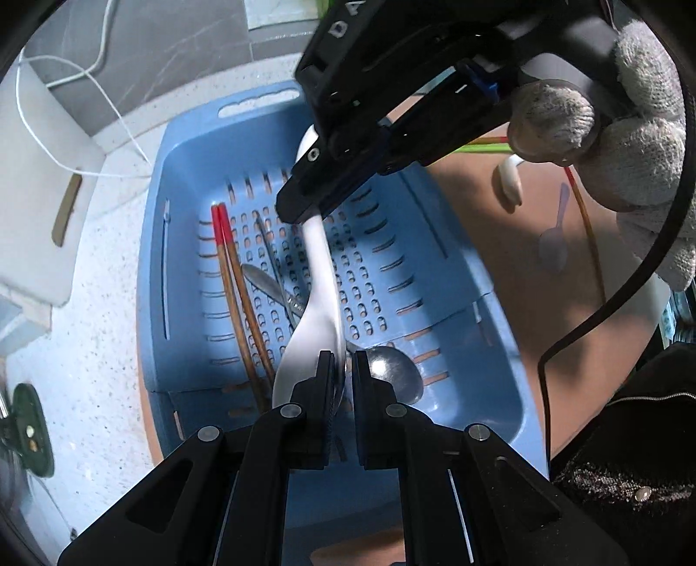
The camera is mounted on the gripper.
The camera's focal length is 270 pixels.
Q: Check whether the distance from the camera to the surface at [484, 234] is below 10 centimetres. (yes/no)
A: no
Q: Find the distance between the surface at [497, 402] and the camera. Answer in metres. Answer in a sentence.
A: The camera sees the surface at [497, 402] at a depth of 0.115 metres.
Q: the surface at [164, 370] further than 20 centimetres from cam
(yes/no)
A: no
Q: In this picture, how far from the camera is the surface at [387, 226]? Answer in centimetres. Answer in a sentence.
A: The z-distance from the camera to the surface at [387, 226] is 19.1 centimetres.
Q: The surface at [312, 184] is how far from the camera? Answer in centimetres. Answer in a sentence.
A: The estimated depth of the surface at [312, 184] from the camera is 9.0 centimetres.
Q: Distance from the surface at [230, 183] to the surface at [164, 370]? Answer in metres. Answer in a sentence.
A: distance from the surface at [164, 370] to the surface at [230, 183] is roughly 0.162 metres
